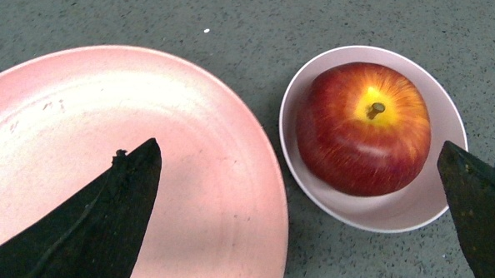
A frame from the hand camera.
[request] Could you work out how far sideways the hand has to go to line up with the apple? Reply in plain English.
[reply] Estimate: 4.1 centimetres right.
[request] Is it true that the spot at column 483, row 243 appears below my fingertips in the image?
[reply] Yes.
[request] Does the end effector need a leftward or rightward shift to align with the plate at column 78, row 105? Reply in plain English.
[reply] left
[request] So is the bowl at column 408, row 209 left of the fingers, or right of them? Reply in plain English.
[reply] My answer: right.
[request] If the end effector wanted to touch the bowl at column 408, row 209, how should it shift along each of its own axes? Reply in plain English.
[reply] It's 7.5 centimetres right, 9.2 centimetres down and 5.6 centimetres forward in the gripper's frame.
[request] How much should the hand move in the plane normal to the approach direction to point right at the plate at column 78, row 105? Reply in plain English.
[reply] It's 13.8 centimetres left and 5.4 centimetres down.
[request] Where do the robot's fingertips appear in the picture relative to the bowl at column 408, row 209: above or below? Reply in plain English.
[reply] In the picture, the robot's fingertips are above the bowl at column 408, row 209.
